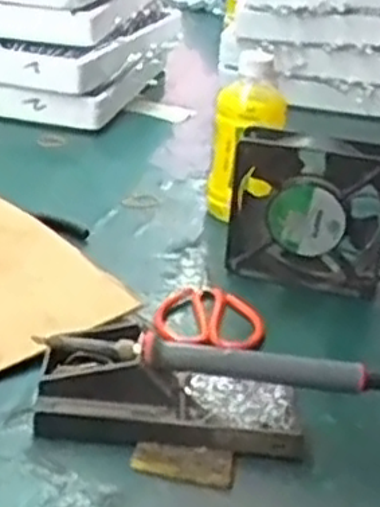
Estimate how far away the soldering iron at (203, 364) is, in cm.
51.2
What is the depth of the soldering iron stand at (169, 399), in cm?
51.0
